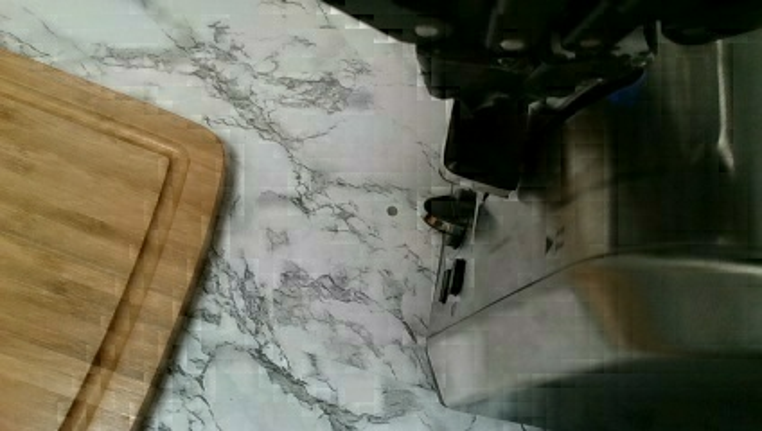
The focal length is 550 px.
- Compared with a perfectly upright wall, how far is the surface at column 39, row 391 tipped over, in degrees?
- 89 degrees
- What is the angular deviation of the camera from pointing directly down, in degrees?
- 24 degrees
